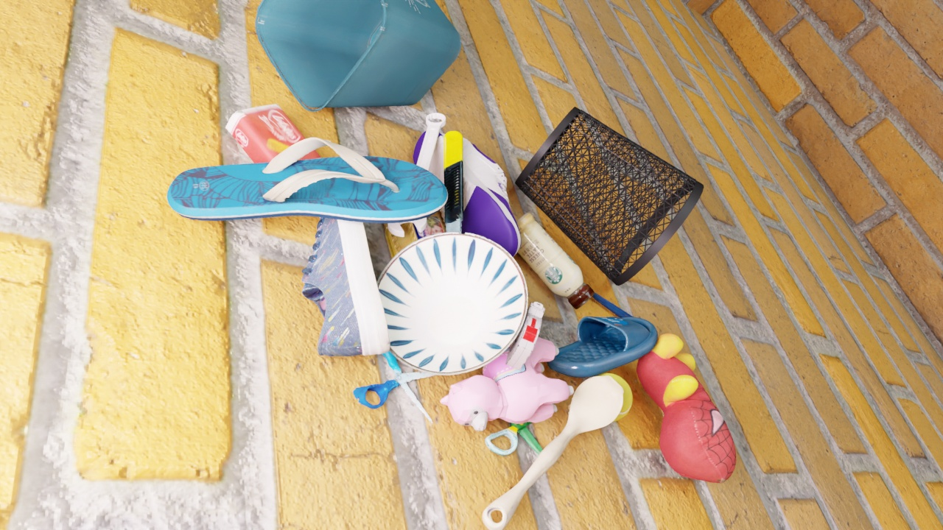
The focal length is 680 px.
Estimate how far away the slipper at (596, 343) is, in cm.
96.0
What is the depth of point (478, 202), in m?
0.953
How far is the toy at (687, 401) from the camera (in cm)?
97.6
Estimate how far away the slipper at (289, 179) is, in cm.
72.8
